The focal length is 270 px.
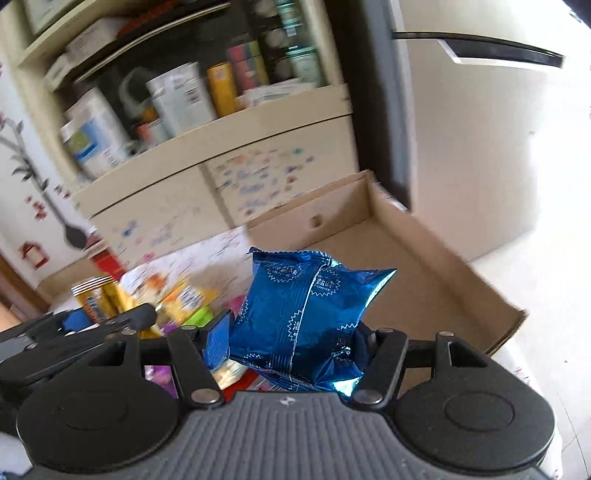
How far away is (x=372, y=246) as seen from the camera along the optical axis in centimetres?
37.7

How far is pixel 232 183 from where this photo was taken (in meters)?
0.471

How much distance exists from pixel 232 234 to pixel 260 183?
112 millimetres

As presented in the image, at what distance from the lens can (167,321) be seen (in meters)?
0.359

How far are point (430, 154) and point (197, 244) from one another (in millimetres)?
465

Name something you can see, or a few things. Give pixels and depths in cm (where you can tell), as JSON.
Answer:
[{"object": "puffy blue foil snack packet", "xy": [303, 317], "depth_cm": 12.5}, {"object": "open cardboard box", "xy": [399, 280]}, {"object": "pale fridge", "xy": [480, 147], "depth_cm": 39.0}]

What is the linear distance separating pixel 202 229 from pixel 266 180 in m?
0.157

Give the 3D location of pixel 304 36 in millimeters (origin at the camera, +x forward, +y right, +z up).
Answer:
(363, 31, 371)

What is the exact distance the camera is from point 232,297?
1.306 ft

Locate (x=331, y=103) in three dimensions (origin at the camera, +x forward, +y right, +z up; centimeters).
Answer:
(41.0, 7.6, 25.1)

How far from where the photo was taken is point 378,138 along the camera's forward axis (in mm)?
516

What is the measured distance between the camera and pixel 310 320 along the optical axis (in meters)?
0.124

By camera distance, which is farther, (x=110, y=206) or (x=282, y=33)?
(x=110, y=206)

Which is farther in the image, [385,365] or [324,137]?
[324,137]

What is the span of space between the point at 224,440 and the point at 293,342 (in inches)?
3.23

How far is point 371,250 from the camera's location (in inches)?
14.65

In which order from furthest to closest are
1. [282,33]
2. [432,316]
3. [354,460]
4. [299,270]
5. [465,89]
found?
[282,33]
[465,89]
[432,316]
[299,270]
[354,460]

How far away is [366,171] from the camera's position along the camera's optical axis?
1.216 feet
